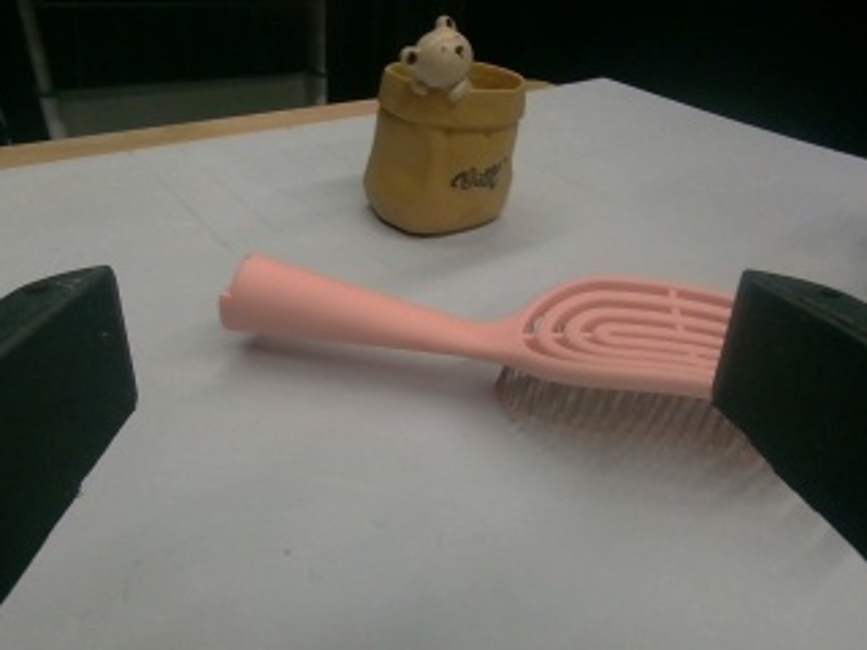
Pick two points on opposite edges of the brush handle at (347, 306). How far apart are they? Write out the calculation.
Real span ≈ 10.0 cm
Edge pixels: (227, 289), (500, 329)
Apparent span = sqrt((500 - 227)^2 + (329 - 289)^2) = 276 px
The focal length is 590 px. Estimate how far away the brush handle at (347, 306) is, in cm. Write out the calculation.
Distance from the camera = focal length * real span / apparent span = 590 * 10.0 / 276 = 21.4 cm
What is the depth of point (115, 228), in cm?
30.6
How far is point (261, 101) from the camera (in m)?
1.782
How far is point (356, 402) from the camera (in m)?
0.216
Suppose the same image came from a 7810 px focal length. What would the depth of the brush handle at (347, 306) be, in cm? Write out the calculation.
Distance from the camera = focal length * real span / apparent span = 7810 * 10.0 / 276 = 283.0 cm
